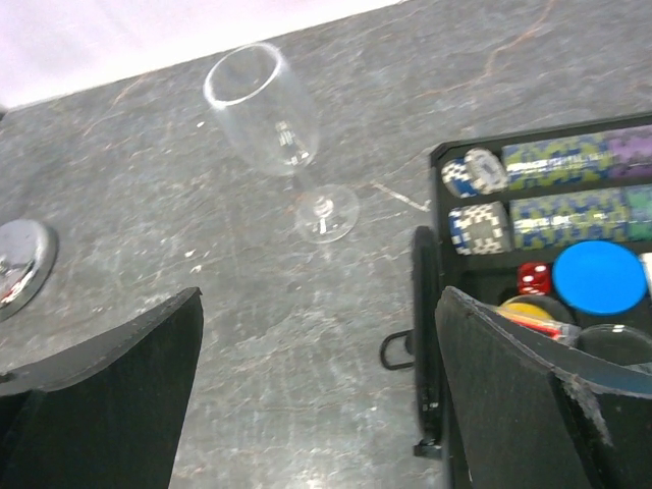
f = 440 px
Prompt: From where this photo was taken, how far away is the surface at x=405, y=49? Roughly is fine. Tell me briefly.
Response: Measured from the camera, the surface at x=405, y=49 is 52 cm away.

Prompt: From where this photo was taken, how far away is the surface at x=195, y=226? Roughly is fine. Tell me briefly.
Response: Measured from the camera, the surface at x=195, y=226 is 49 cm away.

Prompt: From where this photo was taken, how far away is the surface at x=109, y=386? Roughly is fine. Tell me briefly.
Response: Measured from the camera, the surface at x=109, y=386 is 8 cm away.

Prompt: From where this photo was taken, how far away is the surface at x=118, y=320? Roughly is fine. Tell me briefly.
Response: Measured from the camera, the surface at x=118, y=320 is 46 cm away.

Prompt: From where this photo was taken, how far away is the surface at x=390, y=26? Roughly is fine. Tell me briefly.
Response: Measured from the camera, the surface at x=390, y=26 is 55 cm away.

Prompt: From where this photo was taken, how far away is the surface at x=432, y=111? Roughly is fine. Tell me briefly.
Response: Measured from the camera, the surface at x=432, y=111 is 46 cm away.

